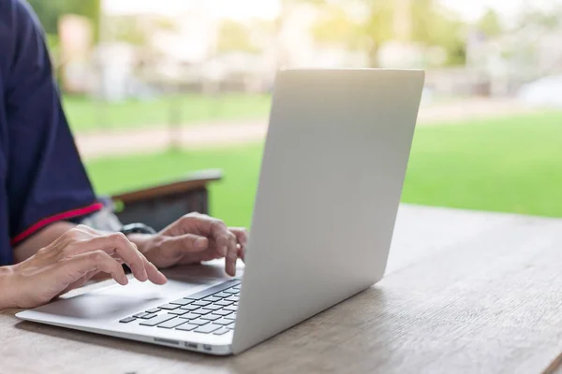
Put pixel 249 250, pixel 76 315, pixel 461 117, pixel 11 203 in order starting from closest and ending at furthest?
pixel 249 250 < pixel 76 315 < pixel 11 203 < pixel 461 117

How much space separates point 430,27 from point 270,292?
5.65 metres

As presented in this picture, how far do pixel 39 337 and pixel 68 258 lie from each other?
0.36ft

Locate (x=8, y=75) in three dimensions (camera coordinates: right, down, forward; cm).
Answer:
(-48, -20, 128)

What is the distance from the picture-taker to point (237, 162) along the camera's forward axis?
7672mm

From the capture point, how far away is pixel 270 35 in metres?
6.96

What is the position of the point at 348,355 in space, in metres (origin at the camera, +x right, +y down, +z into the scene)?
(0.06, 0.16, 0.68)

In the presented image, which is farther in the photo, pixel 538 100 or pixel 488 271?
pixel 538 100

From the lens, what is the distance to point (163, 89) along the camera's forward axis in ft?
30.2

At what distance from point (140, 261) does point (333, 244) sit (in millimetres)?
220

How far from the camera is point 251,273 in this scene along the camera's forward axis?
2.09ft

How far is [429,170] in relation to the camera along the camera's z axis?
6.95m

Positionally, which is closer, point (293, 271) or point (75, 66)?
point (293, 271)

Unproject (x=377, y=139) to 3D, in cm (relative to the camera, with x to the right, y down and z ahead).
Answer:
(11, -5, 82)

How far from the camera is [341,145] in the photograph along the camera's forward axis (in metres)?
0.73

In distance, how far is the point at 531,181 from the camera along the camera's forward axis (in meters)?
6.38

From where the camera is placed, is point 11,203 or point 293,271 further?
point 11,203

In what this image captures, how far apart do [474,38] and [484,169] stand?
1.51 metres

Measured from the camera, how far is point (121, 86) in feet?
29.9

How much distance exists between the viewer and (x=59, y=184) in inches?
49.3

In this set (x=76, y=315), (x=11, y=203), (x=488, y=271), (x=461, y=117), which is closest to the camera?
(x=76, y=315)

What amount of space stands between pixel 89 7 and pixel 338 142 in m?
8.60

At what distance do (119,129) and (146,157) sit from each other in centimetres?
150
